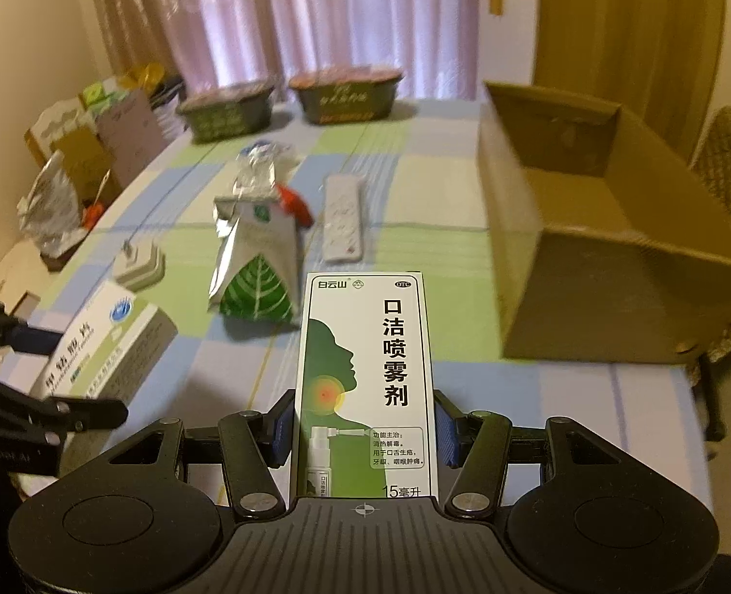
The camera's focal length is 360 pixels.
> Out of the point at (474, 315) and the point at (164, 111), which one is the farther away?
point at (164, 111)
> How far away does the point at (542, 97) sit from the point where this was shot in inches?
15.1
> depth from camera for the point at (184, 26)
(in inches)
46.2
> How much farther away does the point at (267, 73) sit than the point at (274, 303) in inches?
40.9
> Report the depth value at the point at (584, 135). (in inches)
16.0
